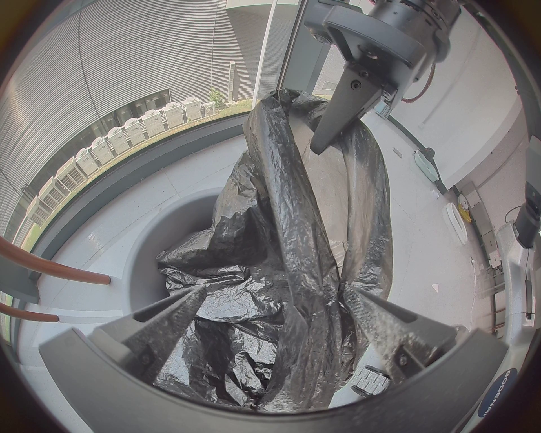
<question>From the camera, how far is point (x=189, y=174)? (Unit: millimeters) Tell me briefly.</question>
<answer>The depth of point (x=189, y=174) is 450 mm.</answer>
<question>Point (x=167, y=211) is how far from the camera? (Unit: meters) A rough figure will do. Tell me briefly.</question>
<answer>The camera sees point (x=167, y=211) at a depth of 0.14 m.</answer>
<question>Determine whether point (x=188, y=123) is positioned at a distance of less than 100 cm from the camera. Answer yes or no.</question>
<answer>Yes.</answer>
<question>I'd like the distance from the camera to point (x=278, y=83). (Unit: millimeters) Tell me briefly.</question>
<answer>The distance between the lens and point (x=278, y=83) is 580 mm.</answer>
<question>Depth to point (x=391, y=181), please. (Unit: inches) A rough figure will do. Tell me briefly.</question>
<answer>Looking through the camera, point (x=391, y=181) is about 29 in away.</answer>
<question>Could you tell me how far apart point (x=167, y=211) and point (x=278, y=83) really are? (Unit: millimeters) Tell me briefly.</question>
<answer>From point (x=167, y=211) to point (x=278, y=83) it is 818 mm.</answer>
